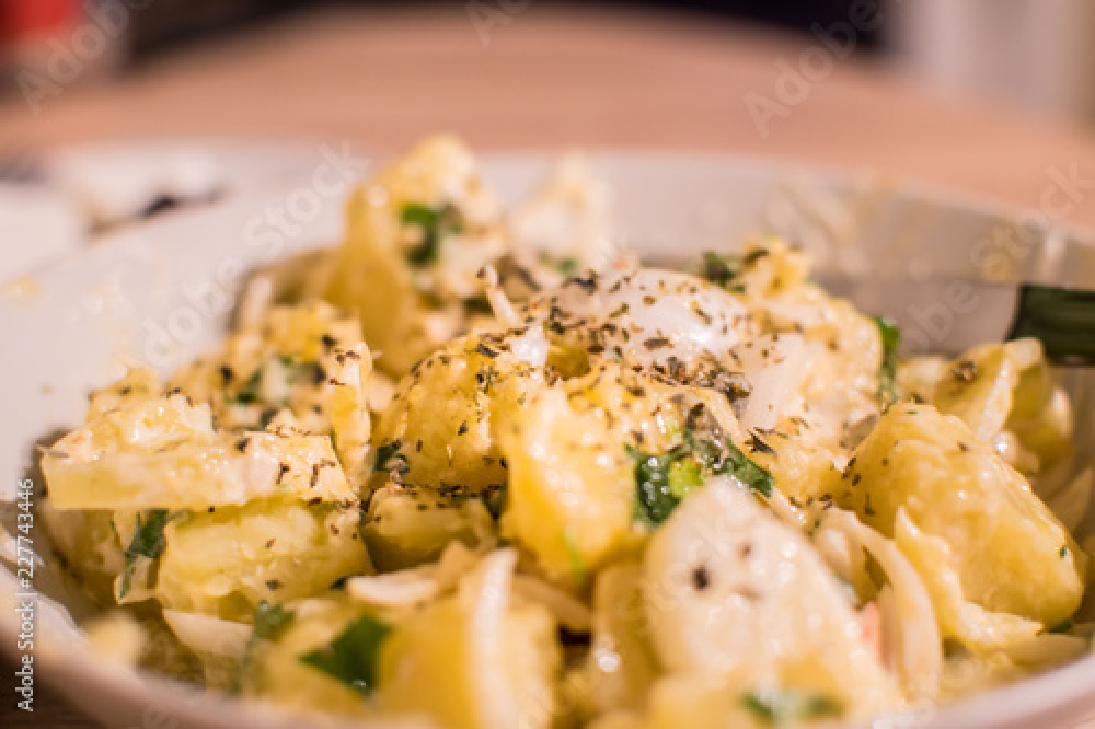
Prompt: between the yellow potato piece at <388, 244> and the chopped parsley at <688, 473> which is further from camera
Response: the yellow potato piece

Prompt: What length does the yellow potato piece at <388, 244> have? Roughly is fine.
Response: about 44 mm

Prompt: Give me the width of the yellow potato piece at <388, 244>, please. Roughly is fine.
Response: about 25 mm

Prompt: Can you estimate how long the boiled potato slice at <185, 463> is? Roughly is fine.
Response: about 40 mm

